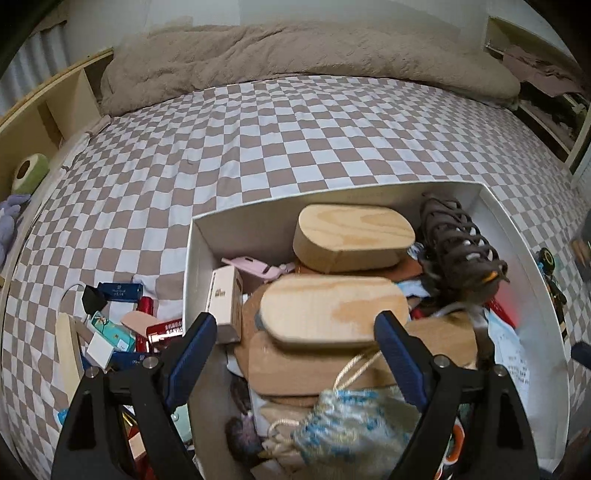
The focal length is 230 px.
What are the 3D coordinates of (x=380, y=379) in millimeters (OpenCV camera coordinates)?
(53, 85, 115)

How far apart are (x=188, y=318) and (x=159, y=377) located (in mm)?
49

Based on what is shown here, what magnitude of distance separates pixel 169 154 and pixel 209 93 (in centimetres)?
34.2

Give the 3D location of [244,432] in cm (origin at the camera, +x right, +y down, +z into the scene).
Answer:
(-3.3, 12.5, 10.8)

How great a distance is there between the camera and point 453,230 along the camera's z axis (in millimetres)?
129

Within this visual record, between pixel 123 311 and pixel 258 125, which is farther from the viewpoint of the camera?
pixel 258 125

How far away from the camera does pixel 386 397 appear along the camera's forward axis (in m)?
0.101

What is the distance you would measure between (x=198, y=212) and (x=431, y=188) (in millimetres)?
284

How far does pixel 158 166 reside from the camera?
0.364 metres

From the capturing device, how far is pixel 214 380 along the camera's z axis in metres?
0.115

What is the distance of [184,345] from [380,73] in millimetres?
929

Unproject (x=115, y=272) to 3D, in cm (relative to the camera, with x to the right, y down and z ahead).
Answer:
(-24.5, 4.0, 24.0)

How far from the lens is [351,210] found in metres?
0.161

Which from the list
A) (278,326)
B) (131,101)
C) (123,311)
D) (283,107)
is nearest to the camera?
(278,326)

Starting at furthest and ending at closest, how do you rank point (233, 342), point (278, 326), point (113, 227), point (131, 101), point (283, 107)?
point (131, 101) > point (283, 107) > point (113, 227) > point (233, 342) > point (278, 326)

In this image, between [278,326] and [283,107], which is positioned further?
[283,107]

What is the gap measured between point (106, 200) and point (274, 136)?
342 mm

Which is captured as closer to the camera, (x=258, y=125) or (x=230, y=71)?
(x=258, y=125)

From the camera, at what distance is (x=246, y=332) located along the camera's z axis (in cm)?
14.2

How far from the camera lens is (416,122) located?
0.454 meters

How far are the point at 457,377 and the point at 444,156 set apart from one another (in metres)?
0.463

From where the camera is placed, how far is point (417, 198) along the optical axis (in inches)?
6.61

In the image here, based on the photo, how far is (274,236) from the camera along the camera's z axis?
0.565ft
